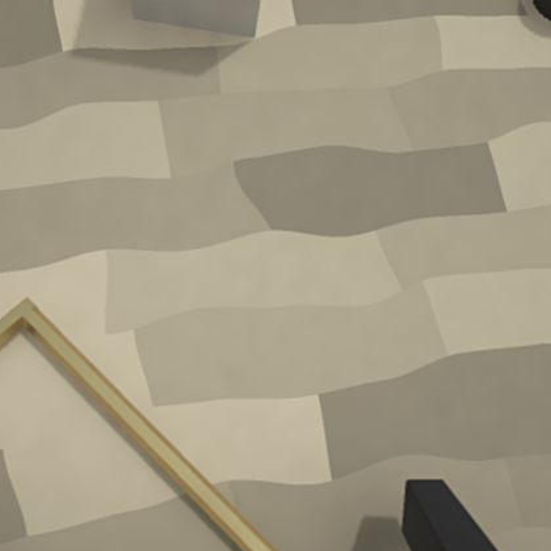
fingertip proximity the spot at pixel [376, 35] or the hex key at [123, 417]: the hex key at [123, 417]
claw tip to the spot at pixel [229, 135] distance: 9.6 cm
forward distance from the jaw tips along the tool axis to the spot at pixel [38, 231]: 4.2 cm
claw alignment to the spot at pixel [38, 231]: left 3.2 cm, up 5.0 cm
